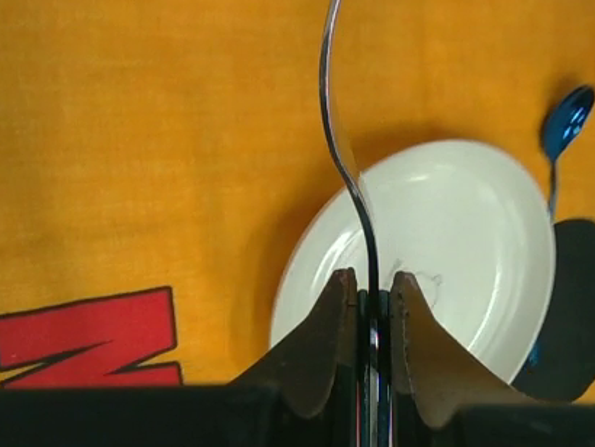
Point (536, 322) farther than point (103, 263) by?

105 millimeters

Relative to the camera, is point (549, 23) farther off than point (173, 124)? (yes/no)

yes

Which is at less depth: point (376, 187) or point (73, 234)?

point (73, 234)

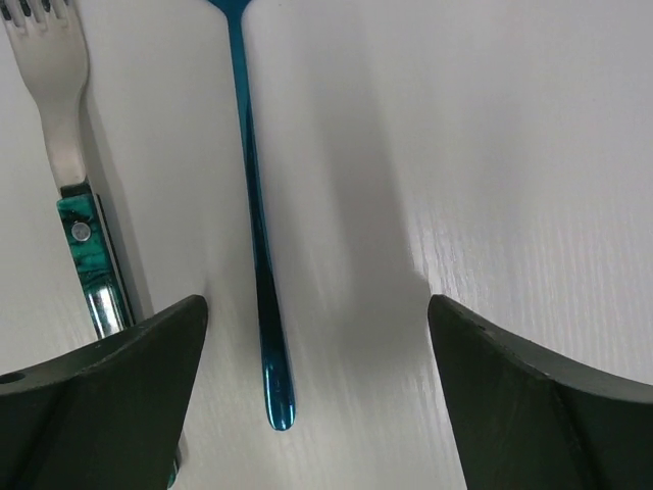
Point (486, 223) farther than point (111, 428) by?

71 millimeters

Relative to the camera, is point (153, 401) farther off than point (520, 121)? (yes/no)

no

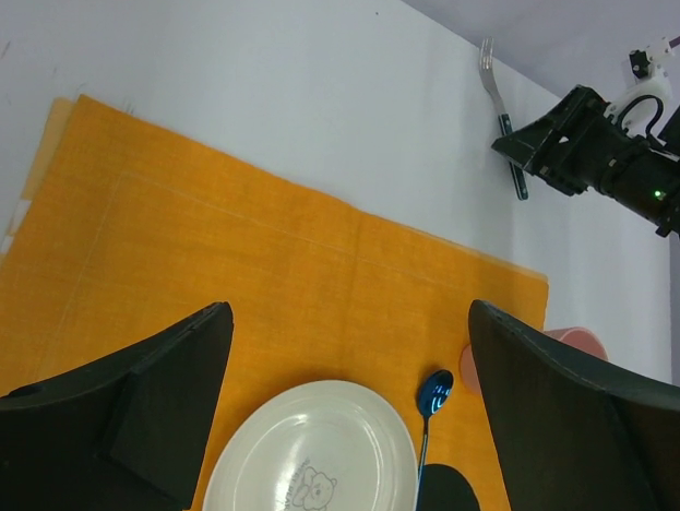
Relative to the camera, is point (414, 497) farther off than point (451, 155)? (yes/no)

no

